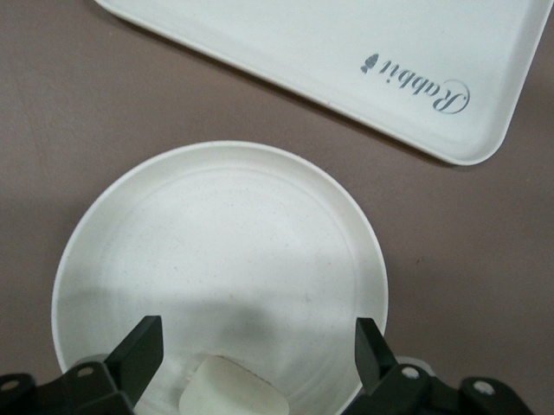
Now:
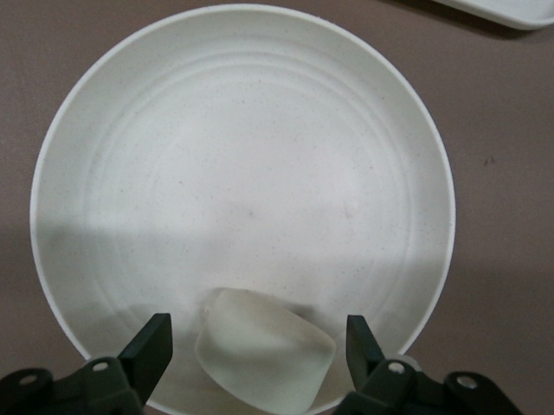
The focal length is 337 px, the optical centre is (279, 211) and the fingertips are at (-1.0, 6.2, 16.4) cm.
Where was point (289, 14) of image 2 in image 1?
[276, 151]
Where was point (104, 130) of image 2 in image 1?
[115, 225]
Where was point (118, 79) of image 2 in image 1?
[132, 188]
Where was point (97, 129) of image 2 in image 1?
[110, 224]
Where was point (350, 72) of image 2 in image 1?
[319, 192]
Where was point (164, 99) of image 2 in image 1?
[167, 200]
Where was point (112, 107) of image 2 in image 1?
[125, 207]
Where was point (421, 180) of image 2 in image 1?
[366, 278]
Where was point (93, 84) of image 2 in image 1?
[113, 194]
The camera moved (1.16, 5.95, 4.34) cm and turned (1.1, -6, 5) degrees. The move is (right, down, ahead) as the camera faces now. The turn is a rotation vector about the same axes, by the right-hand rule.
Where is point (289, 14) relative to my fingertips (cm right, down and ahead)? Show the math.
Match in image 1: (276, 151)
Lens distortion: small
Corrected for the turn = (276, 151) rotated by (-1.1, 6, -5) degrees = (306, 156)
Parallax in y = 156 - 14 = 142 px
Pixels from centre = 156 - 211 = -55 px
Depth = (focal length * move down - pixels from centre * move ahead) / parallax = (337 * 5.95 - (-55) * 4.34) / 142 = (2005.15 - (-238.7)) / 142 = 2243.85 / 142 = 15.8 cm
Right of the camera ≈ 0.5 cm
Down from the camera ≈ -9.4 cm
Offset = (right, down, depth) - fingertips = (0.5, -9.4, 15.8) - (-1.0, 6.2, 16.4) = (1.5, -15.6, -0.6) cm
Is that point where the fingertips would close? no
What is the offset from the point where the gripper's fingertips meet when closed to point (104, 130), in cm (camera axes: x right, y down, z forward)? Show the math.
Match in image 1: (115, 225)
Lens distortion: small
Corrected for the turn = (115, 225) rotated by (-1.1, 6, -5) degrees = (158, 243)
Parallax in y = 243 - 130 = 113 px
Pixels from centre = 243 - 211 = 32 px
Depth = (focal length * move down - pixels from centre * move ahead) / parallax = (337 * 5.95 - 32 * 4.34) / 113 = (2005.15 - 138.88) / 113 = 1866.27 / 113 = 16.5 cm
Right of the camera = (x - centre x) * depth / focal length = (104 - 279) * 16.5 / 337 = -8.6 cm
Down from the camera = (y - centre y) * depth / focal length = (130 - 211) * 16.5 / 337 = -4.0 cm
Offset = (right, down, depth) - fingertips = (-8.6, -4.0, 16.5) - (-1.0, 6.2, 16.4) = (-7.6, -10.2, 0.1) cm
Is that point where the fingertips would close? no
